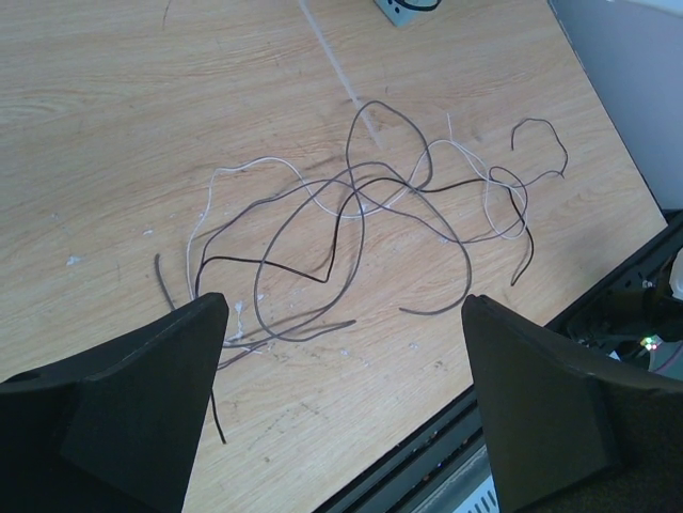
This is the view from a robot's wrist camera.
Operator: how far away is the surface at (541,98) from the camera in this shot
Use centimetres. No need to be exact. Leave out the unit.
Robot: 66
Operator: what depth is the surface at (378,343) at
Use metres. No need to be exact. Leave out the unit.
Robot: 0.47
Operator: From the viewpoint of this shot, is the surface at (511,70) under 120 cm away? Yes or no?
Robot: yes
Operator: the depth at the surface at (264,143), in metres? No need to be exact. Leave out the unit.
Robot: 0.47
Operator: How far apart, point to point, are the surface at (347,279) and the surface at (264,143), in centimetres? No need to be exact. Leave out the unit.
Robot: 18
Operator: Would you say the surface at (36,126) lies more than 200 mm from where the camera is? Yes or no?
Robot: yes
